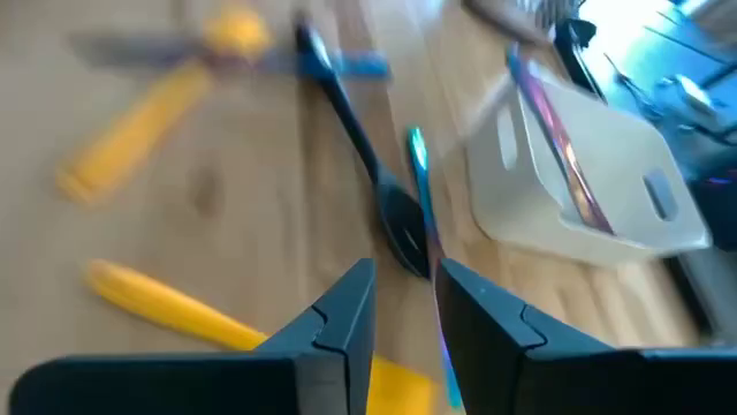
How far are the pincers' tips from the black spoon at (380, 197) (metres)?
Answer:
About 0.170 m straight-line.
